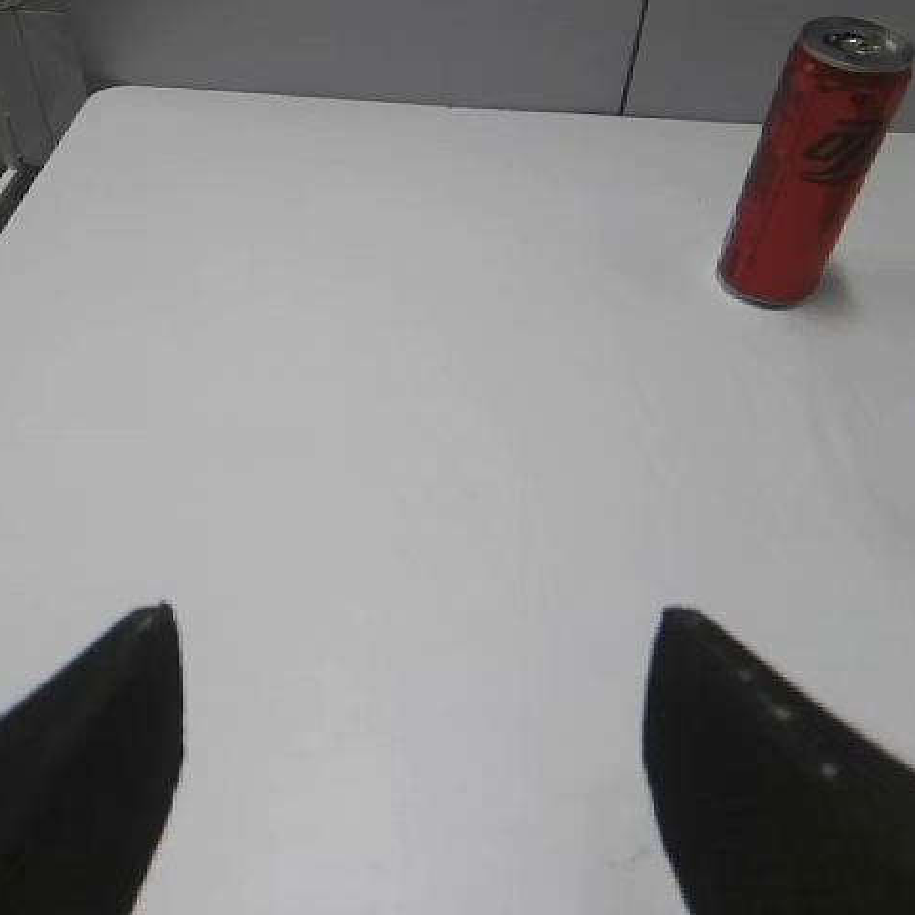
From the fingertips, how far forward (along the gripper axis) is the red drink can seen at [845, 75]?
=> 0.361 m.
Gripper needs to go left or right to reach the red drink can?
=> Right.
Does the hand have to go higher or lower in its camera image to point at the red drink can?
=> Up.
